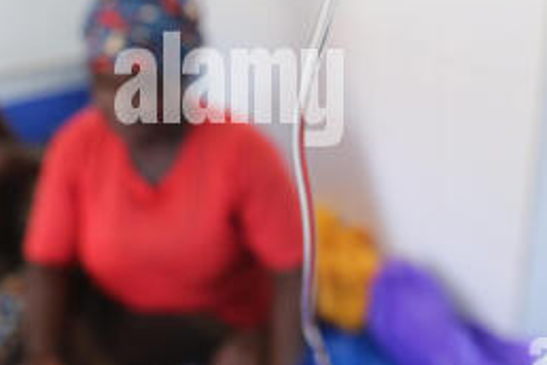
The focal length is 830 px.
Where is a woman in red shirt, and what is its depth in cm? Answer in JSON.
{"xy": [166, 226], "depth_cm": 135.8}
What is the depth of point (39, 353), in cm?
143.9
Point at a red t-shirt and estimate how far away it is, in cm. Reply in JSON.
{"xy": [168, 219], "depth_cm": 135.7}
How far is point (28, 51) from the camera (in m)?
1.847
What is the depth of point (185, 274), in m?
1.406
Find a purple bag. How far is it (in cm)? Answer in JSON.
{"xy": [448, 351], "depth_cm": 137.0}
